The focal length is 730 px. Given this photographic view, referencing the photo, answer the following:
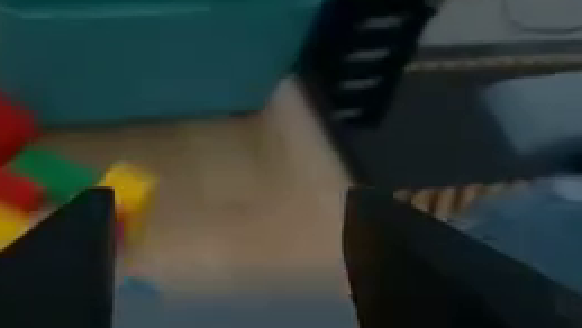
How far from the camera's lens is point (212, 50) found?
21.01 inches

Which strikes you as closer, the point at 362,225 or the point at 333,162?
the point at 362,225

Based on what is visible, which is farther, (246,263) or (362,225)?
(246,263)

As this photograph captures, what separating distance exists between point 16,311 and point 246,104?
0.538 metres

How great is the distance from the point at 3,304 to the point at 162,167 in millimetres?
485

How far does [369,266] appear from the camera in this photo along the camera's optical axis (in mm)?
99

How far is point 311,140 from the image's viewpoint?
0.614 meters

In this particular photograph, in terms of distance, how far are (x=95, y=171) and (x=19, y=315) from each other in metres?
0.476

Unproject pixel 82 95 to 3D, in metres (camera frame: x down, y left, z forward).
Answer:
(-0.050, 0.154, 0.519)

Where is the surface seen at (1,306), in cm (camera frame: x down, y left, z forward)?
(1.3, 2.7, 6.6)

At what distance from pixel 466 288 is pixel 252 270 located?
0.432 m

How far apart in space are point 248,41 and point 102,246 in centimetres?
46.0

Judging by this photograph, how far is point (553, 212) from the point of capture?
0.648 metres

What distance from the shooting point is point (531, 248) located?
618mm

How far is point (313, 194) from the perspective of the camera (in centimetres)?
57.0

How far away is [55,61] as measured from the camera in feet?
1.598

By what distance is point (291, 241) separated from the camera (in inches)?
20.90

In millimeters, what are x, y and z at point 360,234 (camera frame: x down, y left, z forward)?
(9, -9, 102)

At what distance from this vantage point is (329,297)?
1.657ft

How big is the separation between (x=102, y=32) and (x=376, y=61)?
0.419m
